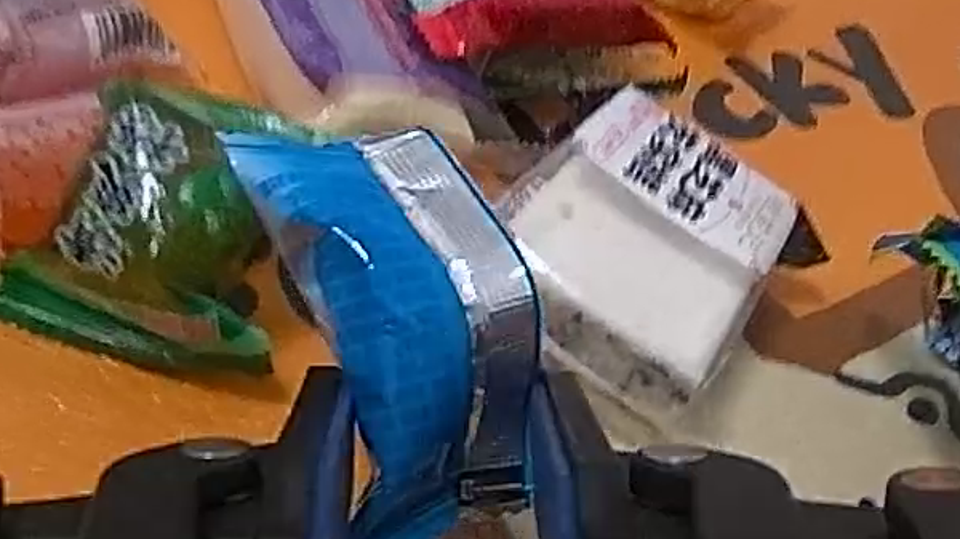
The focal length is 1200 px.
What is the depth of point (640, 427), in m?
0.224
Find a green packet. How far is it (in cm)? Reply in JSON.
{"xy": [141, 264], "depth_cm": 19.5}
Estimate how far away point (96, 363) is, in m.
0.204
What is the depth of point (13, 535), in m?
0.094
